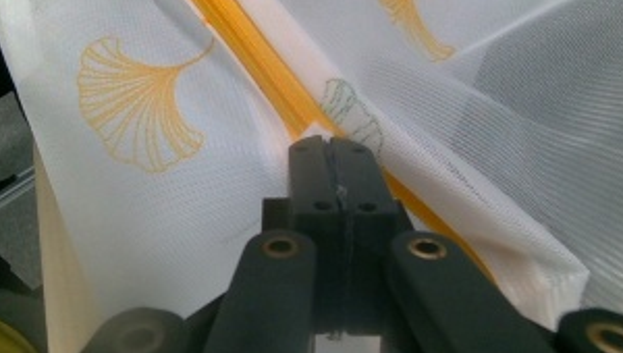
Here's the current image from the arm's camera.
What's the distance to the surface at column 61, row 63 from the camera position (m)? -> About 0.134 metres from the camera.
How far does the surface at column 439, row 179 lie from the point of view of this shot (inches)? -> Somewhere near 4.2 inches.
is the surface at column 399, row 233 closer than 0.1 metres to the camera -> Yes.
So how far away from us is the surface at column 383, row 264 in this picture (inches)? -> Roughly 2.9 inches.
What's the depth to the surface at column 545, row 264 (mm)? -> 103 millimetres or so.
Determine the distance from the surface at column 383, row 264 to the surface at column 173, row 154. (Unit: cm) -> Roughly 7.5 centimetres.
